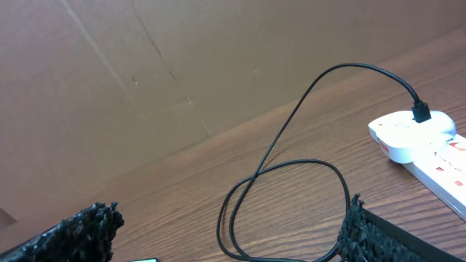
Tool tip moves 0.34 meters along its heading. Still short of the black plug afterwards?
no
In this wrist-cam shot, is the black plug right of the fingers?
yes
